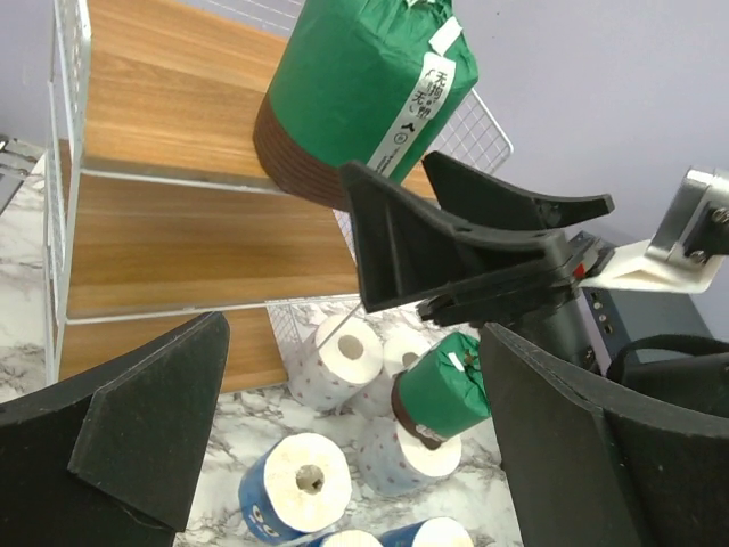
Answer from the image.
left shift needed to align gripper with the green-wrapped paper towel roll seen at <439, 398>? Reply YES or NO. Answer: NO.
How far do the fingertips need to slide left or right to match up with the green wrapping seen at <347, 74>, in cm? Answer: Left: 0.4 centimetres.
Would a 7 centimetres advance of the TCP along its approach vector fall short of the green wrapping seen at <347, 74>? Reply YES or NO. Answer: YES.
Please estimate how far the green-wrapped paper towel roll seen at <439, 398> lies ahead of the gripper tips along its pointing axis. Use cm. Answer: 16.1 centimetres.
